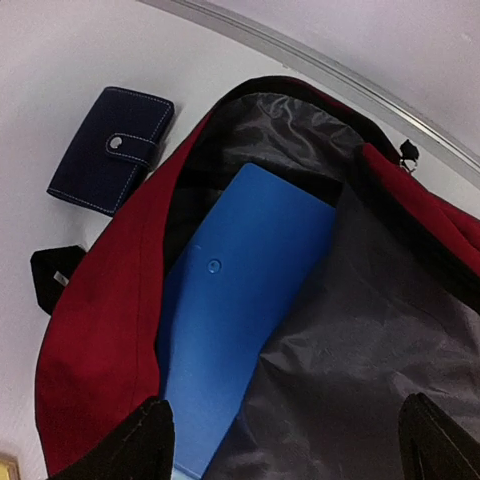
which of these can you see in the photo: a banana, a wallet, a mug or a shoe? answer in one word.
wallet
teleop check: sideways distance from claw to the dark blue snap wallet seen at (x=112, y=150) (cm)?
left 13.8
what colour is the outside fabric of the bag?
dark red
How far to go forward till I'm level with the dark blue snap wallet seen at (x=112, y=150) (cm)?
18.1
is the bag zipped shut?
no, it's open
